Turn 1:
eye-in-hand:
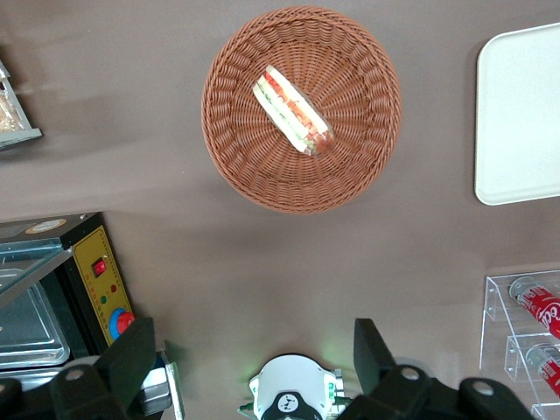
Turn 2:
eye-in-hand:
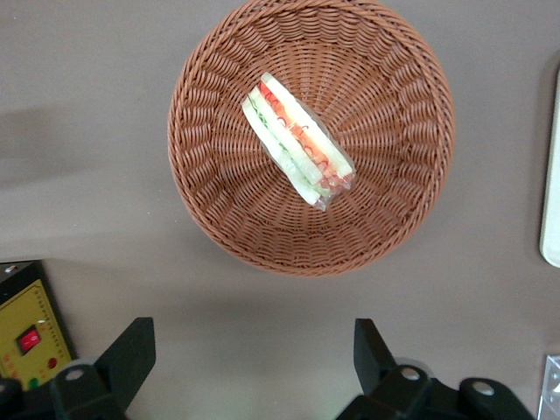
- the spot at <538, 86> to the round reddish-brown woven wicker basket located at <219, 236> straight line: 388 mm
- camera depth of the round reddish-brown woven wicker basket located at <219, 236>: 385 mm
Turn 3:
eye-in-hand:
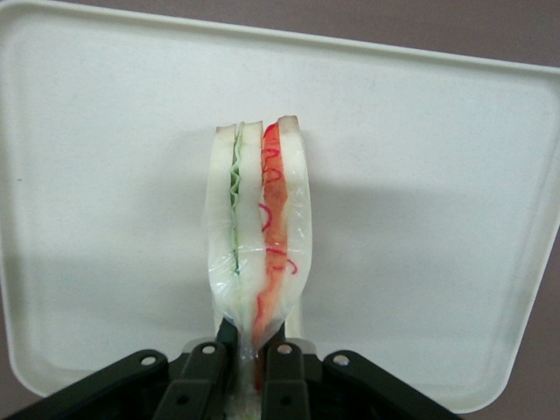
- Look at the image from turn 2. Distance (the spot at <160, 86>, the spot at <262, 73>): 121 mm
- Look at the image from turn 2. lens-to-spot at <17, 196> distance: 438 mm
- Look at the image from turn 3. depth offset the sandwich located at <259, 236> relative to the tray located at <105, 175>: -86 mm
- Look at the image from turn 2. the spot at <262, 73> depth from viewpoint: 364 mm
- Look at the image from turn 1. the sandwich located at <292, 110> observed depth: 452 mm
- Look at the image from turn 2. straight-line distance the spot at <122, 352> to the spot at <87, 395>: 25 mm
